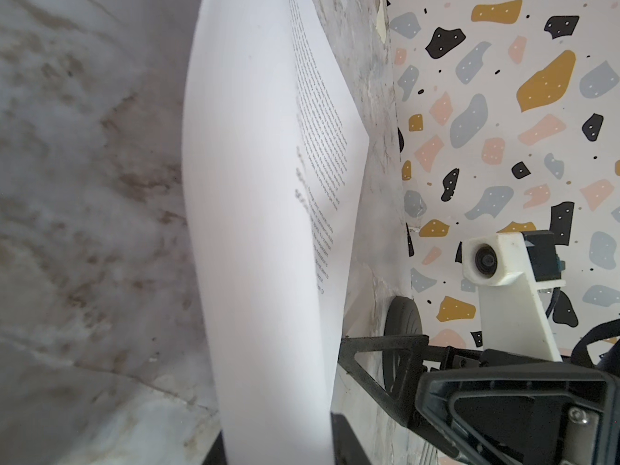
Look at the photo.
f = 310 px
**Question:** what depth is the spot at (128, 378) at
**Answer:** Maybe 97 millimetres.

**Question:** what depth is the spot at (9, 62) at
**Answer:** Maybe 79 millimetres.

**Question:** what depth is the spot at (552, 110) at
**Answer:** Maybe 405 millimetres.

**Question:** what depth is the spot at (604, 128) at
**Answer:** Maybe 391 millimetres.

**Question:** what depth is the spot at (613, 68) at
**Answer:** Maybe 378 millimetres.

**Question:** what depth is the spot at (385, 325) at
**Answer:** Maybe 332 millimetres.

